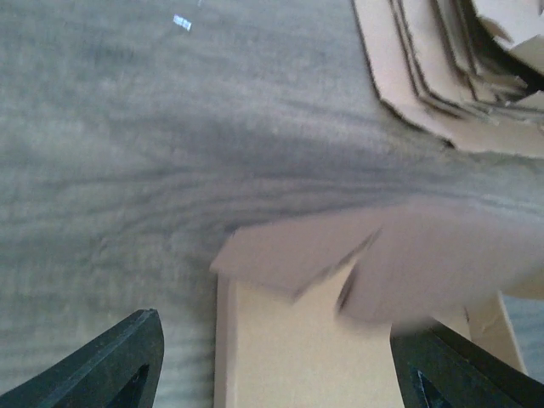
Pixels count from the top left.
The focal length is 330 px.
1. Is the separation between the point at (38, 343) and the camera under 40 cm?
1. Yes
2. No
1.
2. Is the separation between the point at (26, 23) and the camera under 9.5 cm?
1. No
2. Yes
1.
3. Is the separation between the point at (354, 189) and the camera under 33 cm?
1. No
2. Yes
2.
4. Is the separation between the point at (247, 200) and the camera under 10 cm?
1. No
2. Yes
1.
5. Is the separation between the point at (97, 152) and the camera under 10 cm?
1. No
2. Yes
1.
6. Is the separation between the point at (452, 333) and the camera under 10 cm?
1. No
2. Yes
2.
